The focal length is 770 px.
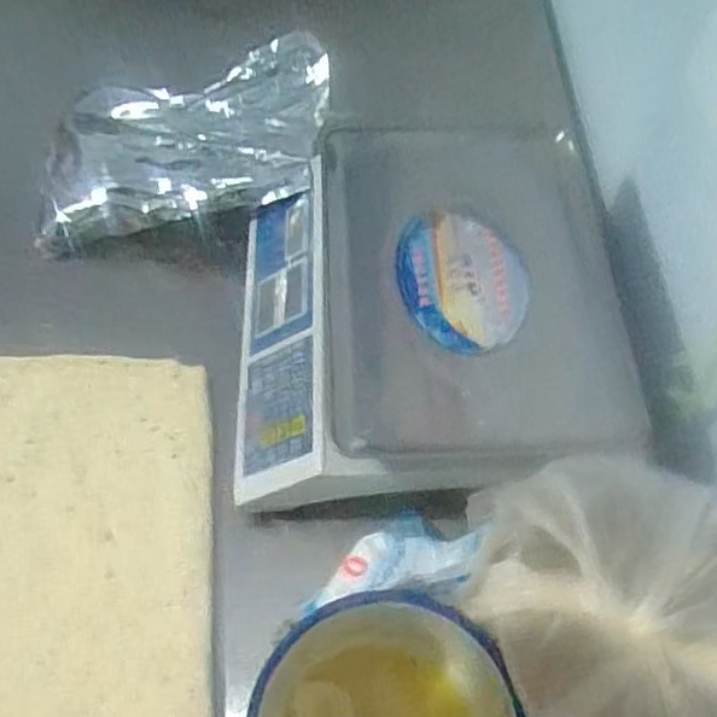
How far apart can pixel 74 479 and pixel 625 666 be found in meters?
0.453

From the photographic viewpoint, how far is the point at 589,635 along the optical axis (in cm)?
44.9

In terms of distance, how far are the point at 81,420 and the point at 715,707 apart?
528mm

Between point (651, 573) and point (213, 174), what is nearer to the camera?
point (651, 573)

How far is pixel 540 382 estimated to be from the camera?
0.589 m

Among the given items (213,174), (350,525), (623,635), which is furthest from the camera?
(213,174)

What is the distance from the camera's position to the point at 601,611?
45.3 centimetres

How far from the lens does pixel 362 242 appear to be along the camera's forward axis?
68.1 cm

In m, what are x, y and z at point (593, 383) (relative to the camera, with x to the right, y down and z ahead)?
(0.180, 0.019, 0.586)

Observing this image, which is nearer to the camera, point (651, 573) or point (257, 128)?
point (651, 573)

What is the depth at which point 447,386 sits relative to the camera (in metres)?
0.585

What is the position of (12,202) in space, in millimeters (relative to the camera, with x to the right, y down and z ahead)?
(-364, -164, 805)

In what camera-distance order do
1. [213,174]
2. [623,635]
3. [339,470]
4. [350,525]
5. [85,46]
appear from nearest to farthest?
[623,635] < [339,470] < [350,525] < [213,174] < [85,46]

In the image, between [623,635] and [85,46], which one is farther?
[85,46]

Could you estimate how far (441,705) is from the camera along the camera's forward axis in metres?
0.561

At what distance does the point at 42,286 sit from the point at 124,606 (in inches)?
15.63

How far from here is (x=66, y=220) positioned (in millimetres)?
791

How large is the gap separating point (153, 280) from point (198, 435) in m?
0.235

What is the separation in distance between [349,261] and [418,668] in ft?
1.104

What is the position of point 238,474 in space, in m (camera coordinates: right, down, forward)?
(-0.098, 0.095, 0.624)

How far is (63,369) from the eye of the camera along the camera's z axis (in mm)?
707

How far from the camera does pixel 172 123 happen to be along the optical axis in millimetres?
820

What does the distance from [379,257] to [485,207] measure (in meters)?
0.122
